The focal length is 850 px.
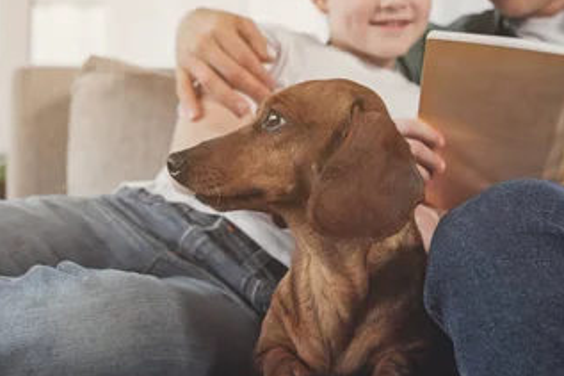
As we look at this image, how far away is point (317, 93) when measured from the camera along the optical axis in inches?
35.8

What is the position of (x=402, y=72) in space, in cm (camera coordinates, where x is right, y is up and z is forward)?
(20, 19, 142)

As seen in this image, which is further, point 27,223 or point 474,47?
point 27,223

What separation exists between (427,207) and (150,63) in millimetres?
1447

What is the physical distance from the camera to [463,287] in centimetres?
71

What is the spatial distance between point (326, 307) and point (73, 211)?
47 centimetres

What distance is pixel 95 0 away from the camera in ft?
8.37

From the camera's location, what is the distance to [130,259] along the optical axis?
1.16m

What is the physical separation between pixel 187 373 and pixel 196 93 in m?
0.49

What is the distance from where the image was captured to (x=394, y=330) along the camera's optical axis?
2.87ft

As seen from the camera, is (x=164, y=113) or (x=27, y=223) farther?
(x=164, y=113)

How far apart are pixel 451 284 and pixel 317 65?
0.62 metres

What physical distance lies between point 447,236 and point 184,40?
652mm

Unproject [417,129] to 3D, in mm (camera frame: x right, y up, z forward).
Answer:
(157, 68, 986)

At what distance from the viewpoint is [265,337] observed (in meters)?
0.93

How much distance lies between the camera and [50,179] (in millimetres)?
1777

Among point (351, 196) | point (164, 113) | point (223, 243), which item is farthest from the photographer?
point (164, 113)

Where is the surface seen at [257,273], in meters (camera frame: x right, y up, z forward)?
(-0.03, -0.11, 1.09)

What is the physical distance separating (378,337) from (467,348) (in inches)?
8.0

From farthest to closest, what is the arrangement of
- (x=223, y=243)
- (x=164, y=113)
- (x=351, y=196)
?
1. (x=164, y=113)
2. (x=223, y=243)
3. (x=351, y=196)

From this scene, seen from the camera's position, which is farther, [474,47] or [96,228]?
[96,228]

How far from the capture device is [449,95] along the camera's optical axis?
97cm

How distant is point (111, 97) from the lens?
1637mm
